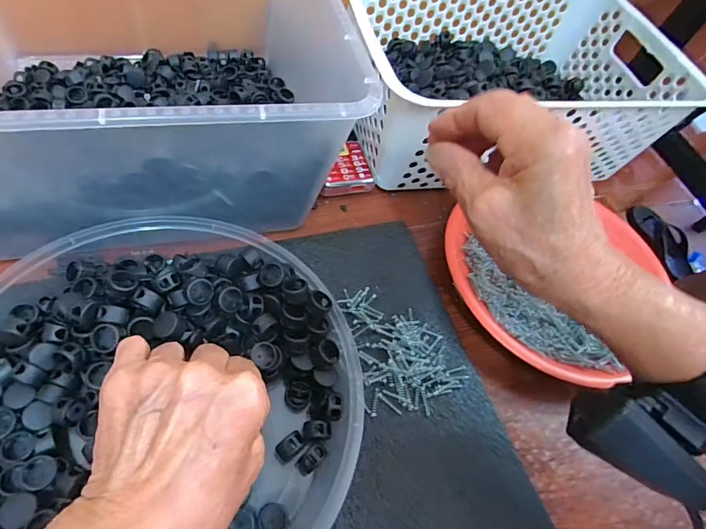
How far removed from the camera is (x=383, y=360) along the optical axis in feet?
0.966

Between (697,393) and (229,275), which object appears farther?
(229,275)

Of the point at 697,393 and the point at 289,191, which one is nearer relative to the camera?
the point at 697,393

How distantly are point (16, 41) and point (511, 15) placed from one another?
1.690 ft

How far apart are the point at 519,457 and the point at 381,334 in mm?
123

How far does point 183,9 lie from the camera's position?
456 mm

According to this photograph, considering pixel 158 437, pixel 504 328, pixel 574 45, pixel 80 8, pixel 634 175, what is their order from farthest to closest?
pixel 634 175 → pixel 574 45 → pixel 80 8 → pixel 504 328 → pixel 158 437

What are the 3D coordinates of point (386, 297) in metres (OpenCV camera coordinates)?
(0.026, 0.026, 0.323)

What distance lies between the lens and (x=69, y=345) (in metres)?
0.232

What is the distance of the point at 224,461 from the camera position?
0.168m

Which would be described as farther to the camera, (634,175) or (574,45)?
(634,175)

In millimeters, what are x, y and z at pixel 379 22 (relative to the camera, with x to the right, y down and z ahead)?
(27, -253, 434)

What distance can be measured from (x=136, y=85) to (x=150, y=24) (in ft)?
0.418

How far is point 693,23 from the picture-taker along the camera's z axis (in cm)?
54.9

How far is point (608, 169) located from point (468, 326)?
9.40 inches

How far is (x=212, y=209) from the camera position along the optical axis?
29.2 centimetres

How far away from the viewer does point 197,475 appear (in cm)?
16.1

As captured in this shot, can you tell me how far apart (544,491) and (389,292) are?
17.0 centimetres

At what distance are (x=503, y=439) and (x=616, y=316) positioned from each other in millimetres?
127

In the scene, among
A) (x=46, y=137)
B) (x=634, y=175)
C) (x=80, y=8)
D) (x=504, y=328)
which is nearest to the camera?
(x=46, y=137)

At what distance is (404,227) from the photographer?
14.43 inches

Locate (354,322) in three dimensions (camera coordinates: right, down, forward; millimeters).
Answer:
(1, 43, 307)

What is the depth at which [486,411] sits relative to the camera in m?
0.297
